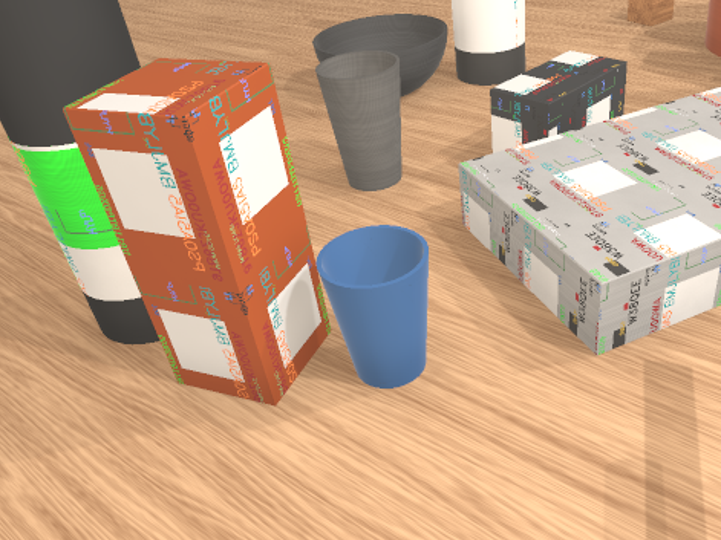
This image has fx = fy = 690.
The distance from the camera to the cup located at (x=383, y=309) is 39.4cm.
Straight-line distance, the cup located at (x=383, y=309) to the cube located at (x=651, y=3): 77.5cm.
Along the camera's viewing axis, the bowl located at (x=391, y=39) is 91.3cm out.
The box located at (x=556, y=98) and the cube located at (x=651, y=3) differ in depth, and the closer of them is the box.
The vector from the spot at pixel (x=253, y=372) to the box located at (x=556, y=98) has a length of 34.6cm.
